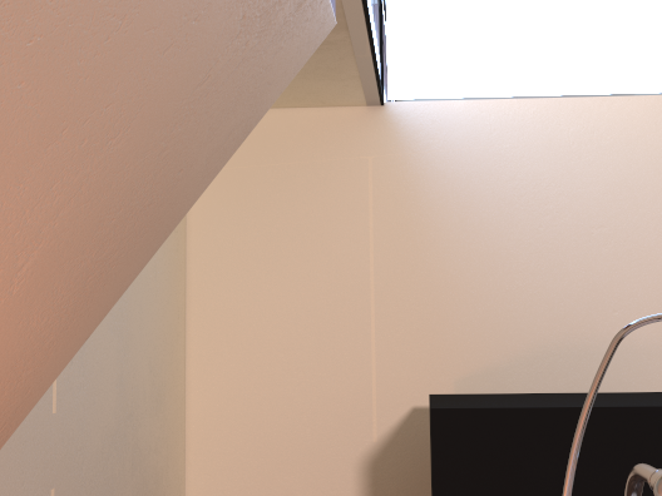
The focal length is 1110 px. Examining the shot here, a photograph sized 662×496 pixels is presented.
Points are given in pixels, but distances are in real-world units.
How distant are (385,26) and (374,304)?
1144 millimetres

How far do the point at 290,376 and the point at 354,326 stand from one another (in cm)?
32

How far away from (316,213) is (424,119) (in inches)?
22.7

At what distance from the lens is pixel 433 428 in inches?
127

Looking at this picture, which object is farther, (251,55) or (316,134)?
(316,134)

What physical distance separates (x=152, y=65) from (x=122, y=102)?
0.06 metres

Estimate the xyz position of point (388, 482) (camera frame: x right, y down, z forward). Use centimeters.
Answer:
(22, 91, 434)

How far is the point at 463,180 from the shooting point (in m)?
4.41

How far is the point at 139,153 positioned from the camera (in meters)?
1.57

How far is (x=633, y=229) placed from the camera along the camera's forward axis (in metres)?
4.34

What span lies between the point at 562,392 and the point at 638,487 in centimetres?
281

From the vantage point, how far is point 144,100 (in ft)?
4.74

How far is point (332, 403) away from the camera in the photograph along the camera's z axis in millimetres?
4375

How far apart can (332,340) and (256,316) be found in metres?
0.32

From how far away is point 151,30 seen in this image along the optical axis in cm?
131

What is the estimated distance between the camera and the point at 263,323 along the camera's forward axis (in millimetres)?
4420

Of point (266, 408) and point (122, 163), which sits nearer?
point (122, 163)

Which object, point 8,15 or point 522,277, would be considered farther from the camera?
point 522,277

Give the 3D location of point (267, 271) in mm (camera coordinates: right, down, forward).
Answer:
(-252, 92, 4437)

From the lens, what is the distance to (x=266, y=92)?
192cm

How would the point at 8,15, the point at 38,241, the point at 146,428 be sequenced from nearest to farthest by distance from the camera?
the point at 8,15, the point at 38,241, the point at 146,428

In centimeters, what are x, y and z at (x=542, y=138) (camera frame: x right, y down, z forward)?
(84, -44, 440)

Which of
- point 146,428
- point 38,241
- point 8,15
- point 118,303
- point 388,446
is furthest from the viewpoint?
point 388,446
